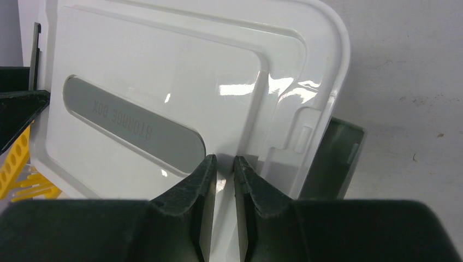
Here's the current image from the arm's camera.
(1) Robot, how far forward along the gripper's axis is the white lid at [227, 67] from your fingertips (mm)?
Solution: Approx. 43 mm.
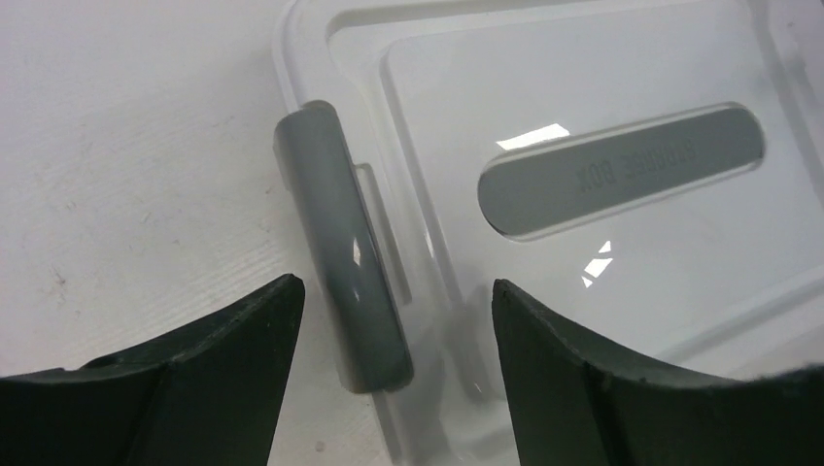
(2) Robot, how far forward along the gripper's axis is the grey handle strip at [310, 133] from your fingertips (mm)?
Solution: Approx. 43 mm.
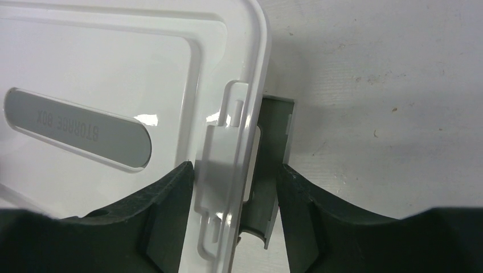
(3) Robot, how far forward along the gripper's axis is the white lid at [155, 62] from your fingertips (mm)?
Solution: Approx. 69 mm.
